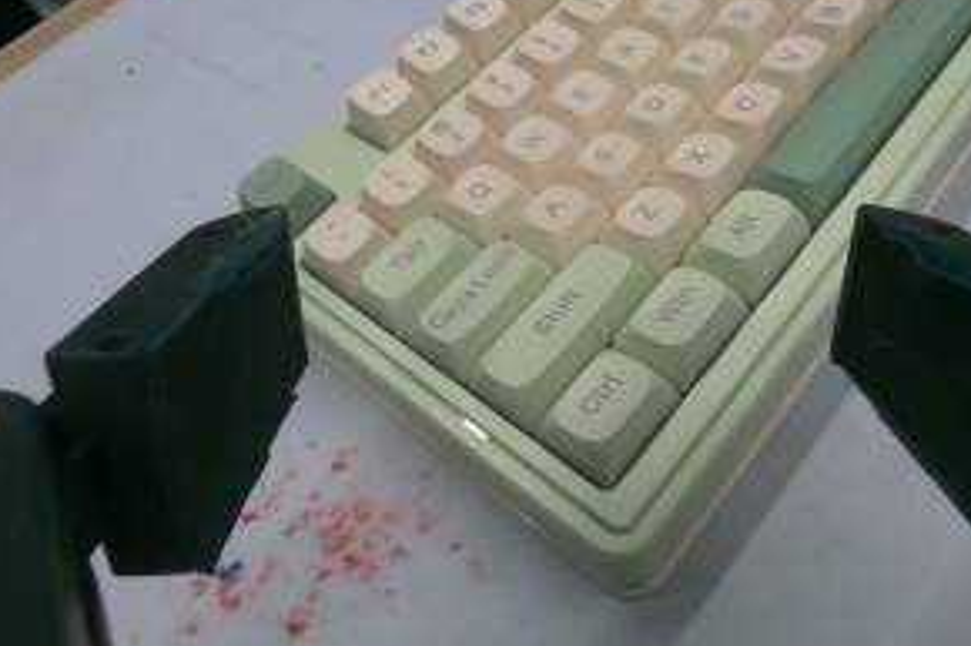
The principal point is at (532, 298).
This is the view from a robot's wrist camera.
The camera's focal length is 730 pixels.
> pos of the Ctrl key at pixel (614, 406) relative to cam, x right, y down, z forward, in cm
(1.4, 1.9, 13.1)
